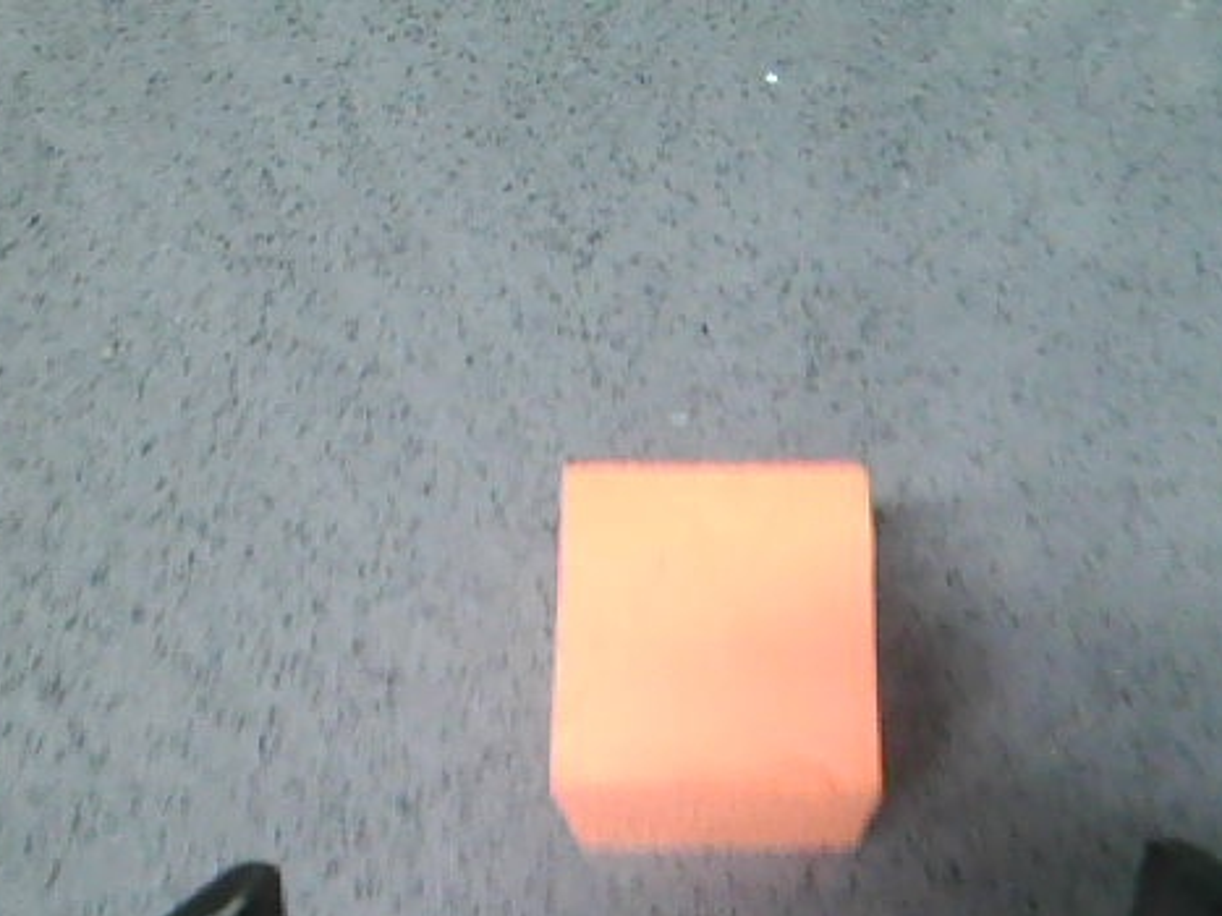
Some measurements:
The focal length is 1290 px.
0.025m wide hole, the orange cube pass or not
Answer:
no
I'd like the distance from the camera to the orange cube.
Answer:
0.240m
